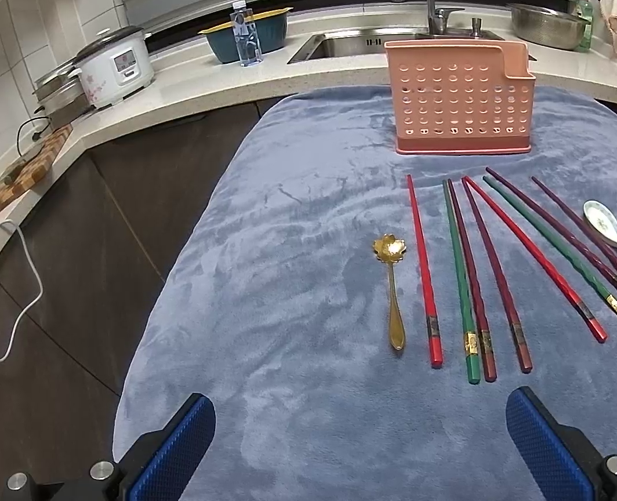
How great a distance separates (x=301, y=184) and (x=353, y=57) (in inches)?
17.67

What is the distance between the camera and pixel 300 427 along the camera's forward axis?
21.6 centimetres

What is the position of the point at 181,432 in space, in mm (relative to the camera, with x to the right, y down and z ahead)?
(-37, 49, 85)

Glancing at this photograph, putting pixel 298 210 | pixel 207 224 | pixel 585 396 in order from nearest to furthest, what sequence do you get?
pixel 585 396, pixel 298 210, pixel 207 224

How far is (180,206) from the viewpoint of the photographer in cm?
94.1

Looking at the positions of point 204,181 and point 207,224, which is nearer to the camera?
point 207,224

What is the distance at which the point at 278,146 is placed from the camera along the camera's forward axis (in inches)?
20.96

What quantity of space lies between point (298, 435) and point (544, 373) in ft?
0.581

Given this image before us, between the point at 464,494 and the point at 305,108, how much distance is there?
636mm

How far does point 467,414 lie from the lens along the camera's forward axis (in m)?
0.195

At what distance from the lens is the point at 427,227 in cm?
32.8

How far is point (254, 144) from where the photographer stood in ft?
1.858

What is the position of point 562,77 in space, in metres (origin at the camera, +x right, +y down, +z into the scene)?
(0.497, -0.377, 0.531)

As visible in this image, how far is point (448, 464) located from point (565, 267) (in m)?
0.204

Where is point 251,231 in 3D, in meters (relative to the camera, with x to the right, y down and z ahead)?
(-0.060, -0.020, 0.373)

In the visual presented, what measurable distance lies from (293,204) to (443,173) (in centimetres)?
17.7

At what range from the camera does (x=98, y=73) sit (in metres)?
0.859

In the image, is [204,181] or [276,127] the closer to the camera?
[276,127]

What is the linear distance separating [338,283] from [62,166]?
819 millimetres

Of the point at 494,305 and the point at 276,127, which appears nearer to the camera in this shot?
the point at 494,305

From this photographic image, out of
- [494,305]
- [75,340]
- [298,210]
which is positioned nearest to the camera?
[494,305]

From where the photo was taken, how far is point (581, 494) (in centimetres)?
4.6

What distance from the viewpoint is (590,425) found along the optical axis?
159mm
